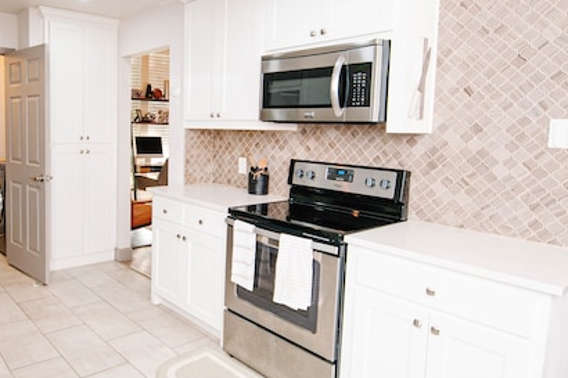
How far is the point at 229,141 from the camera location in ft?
13.0

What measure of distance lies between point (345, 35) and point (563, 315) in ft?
5.17

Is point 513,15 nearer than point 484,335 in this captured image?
No

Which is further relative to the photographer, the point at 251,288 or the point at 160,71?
the point at 160,71

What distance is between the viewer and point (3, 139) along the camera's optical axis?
550cm

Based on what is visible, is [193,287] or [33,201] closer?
[193,287]

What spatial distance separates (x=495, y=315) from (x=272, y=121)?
164 cm

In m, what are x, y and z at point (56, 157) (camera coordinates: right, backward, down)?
(-2.06, -4.40, -0.29)

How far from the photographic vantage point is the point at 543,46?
7.67ft

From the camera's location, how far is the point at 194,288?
3.24 meters

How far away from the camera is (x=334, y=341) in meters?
2.34

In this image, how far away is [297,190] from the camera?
3.25m

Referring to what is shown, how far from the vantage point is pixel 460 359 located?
1961 mm

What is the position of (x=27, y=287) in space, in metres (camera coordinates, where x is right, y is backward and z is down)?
(-2.12, -3.96, 0.81)

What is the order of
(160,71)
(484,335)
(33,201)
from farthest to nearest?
(160,71) > (33,201) > (484,335)

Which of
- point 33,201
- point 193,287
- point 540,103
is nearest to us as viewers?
point 540,103

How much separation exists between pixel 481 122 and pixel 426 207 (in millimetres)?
496

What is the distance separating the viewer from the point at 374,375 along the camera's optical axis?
2.24 metres

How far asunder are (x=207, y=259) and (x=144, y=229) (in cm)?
343

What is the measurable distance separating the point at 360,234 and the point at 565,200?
0.85 meters

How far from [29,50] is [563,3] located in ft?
12.2

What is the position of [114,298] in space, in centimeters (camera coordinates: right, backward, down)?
(-132, -380, 85)

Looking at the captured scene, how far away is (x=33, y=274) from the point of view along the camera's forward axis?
4129 millimetres
